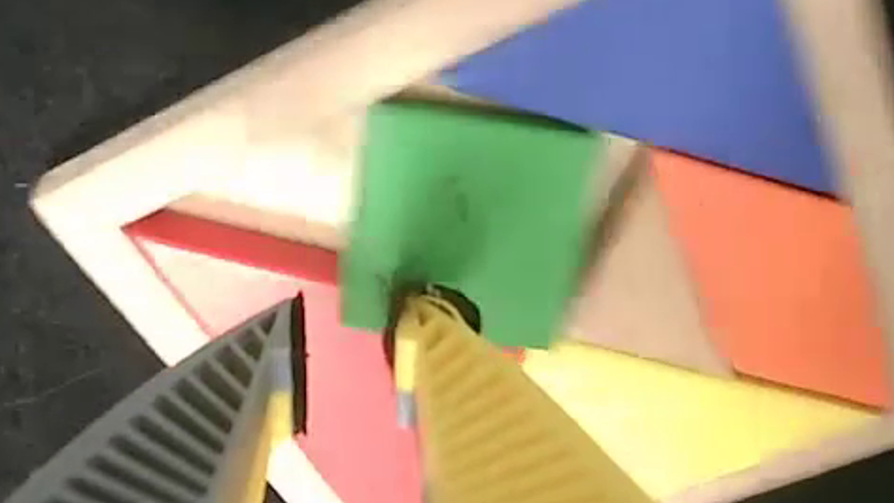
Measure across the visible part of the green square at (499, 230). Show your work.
True size ~ 3.6 cm
Opposite edges: (357, 207), (585, 244)
Size in pixels = sqrt((585 - 357)**2 + (244 - 207)**2) = 231 px
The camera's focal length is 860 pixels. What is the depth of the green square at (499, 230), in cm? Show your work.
Depth = focal length * true size / size in pixels = 860 * 3.6 / 231 = 13.4 cm
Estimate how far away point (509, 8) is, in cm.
11.1
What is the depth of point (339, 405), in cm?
15.1
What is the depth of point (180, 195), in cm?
12.9
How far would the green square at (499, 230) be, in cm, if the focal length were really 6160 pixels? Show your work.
Depth = focal length * true size / size in pixels = 6160 * 3.6 / 231 = 96.0 cm
